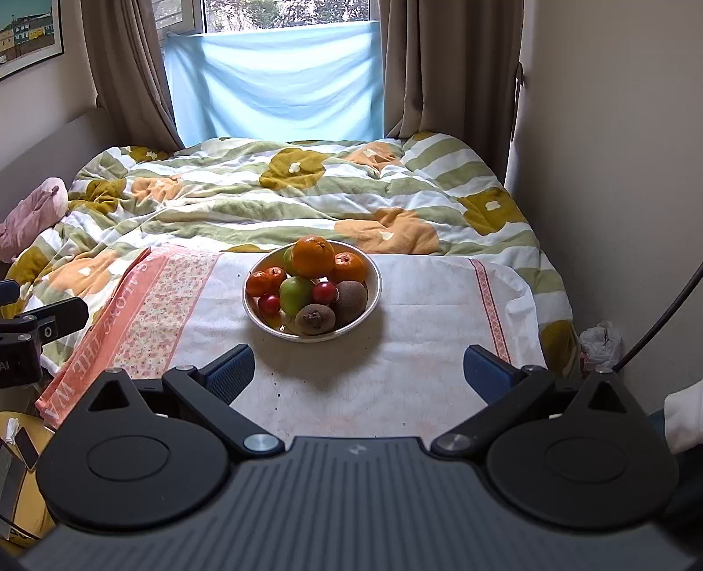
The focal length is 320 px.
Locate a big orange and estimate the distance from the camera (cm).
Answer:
[313, 256], 42.4 cm

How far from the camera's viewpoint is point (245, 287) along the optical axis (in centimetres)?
44.9

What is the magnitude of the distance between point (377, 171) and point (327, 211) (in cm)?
30.4

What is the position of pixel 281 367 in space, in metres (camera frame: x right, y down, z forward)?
(-0.093, 0.123, 0.393)

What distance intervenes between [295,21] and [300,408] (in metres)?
1.64

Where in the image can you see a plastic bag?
[599, 343]

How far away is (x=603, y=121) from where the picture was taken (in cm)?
68.0

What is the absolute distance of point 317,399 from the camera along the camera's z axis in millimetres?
361

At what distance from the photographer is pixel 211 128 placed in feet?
5.11

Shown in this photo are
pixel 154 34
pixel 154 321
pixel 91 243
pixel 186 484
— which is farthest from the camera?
pixel 154 34

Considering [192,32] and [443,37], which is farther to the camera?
[192,32]

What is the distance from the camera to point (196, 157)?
4.330 feet

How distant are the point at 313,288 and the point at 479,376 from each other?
332mm

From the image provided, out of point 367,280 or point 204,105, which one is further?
point 204,105

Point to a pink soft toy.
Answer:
[31,215]

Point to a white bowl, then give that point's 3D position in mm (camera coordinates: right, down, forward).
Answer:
(371, 302), at (23, 45, 445)

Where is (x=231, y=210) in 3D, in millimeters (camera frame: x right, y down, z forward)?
(-394, -188, 982)

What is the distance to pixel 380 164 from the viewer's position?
1.22 meters

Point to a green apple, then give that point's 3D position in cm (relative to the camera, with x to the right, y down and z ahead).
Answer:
(295, 293), at (-7.8, 3.0, 42.2)

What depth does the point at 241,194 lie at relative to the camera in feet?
3.54

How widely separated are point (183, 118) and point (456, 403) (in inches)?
73.72

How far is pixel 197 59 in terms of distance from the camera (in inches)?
51.20
